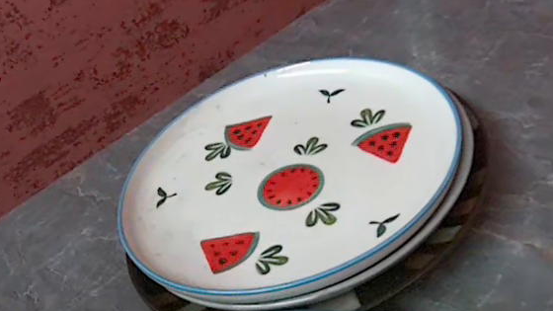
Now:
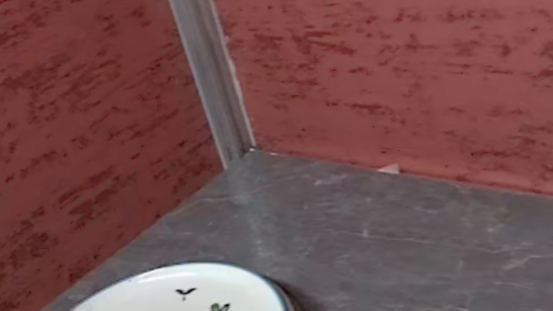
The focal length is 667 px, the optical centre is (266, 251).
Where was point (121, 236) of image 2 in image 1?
[259, 32]
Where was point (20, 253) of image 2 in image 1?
[147, 41]
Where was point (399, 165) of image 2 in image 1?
out of view
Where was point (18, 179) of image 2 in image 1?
out of view
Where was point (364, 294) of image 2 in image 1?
out of view
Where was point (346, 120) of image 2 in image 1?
out of view
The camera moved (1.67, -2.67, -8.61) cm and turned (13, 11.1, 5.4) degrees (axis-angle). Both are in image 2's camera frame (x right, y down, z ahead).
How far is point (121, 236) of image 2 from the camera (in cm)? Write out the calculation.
Match in image 1: (259, 32)
Lens distortion: small, but non-square pixels can throw off triangulation
Depth by eye ≈ 77.6 cm
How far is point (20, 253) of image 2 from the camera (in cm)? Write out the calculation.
Match in image 1: (147, 41)
Lens distortion: small, but non-square pixels can throw off triangulation
Depth by eye ≈ 69.3 cm
